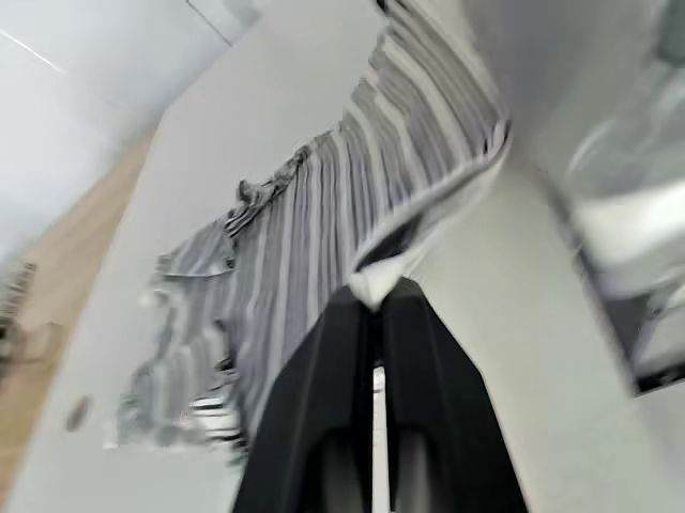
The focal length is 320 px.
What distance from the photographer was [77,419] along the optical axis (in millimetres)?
384

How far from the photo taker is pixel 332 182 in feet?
0.937

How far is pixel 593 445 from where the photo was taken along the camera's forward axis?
0.485 feet

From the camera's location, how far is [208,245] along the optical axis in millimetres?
366

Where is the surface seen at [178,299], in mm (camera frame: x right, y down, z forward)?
(-193, 28, 356)

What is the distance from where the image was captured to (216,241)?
1.186 ft

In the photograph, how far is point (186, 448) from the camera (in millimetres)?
261

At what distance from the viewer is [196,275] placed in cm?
35.2

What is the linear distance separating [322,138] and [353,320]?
29.8 centimetres

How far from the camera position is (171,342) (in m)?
0.330

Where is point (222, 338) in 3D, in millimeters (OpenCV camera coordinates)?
(-116, 57, 285)

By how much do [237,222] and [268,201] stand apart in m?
0.045

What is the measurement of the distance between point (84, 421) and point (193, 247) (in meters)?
0.238

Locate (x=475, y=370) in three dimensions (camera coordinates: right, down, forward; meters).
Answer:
(0.023, 0.018, 0.061)

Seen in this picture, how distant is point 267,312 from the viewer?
267 millimetres
